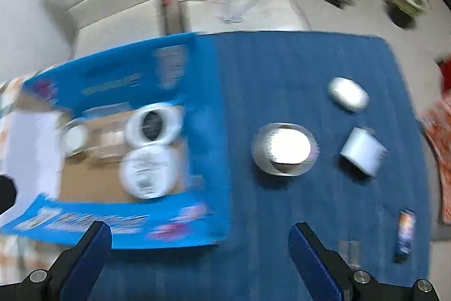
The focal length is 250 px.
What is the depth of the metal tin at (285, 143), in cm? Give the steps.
Real span: about 6.6 cm
Opposite edges: (284, 176), (286, 123)
Span in the image = sqrt((286 - 284)^2 + (176 - 123)^2) = 53 px
Depth = focal length * real span / span in the image = 250 * 6.6 / 53 = 31.1 cm
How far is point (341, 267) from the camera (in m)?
0.073
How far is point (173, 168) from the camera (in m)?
0.315
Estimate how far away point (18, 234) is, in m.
0.267
